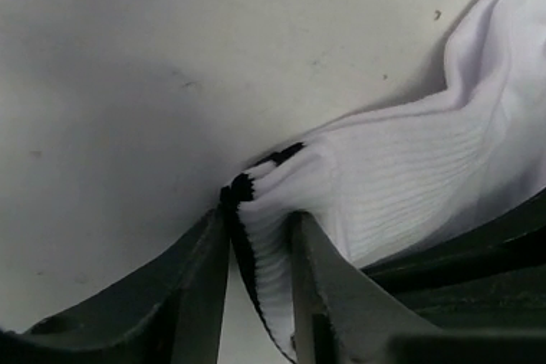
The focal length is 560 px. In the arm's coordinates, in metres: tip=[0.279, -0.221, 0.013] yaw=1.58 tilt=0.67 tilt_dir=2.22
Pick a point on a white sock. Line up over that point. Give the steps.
White sock: pixel (424, 180)
Where the gripper would land: (255, 220)
Error right in the picture ≈ 0.058 m
Error up in the picture ≈ -0.005 m (measured in the arm's xy plane; from this camera angle, the point appears above the landing spot)
Picture right, in the arm's axes = (cos(yaw), sin(yaw)) = (cos(1.58), sin(1.58)) = (-0.009, 1.000)
Picture up, in the arm's axes = (-sin(yaw), cos(yaw)) = (-1.000, -0.009)
Move = error right × picture right + error up × picture up = 0.058 × (-0.009, 1.000) + (-0.005) × (-1.000, -0.009) = (0.004, 0.058) m
Goal = tip + move = (0.279, -0.221) + (0.004, 0.058) = (0.283, -0.163) m
Distance to move = √(0.004² + 0.058²) = 0.058 m
Lined up already (within 0.02 m)? 0.058 ≥ 0.02, so no
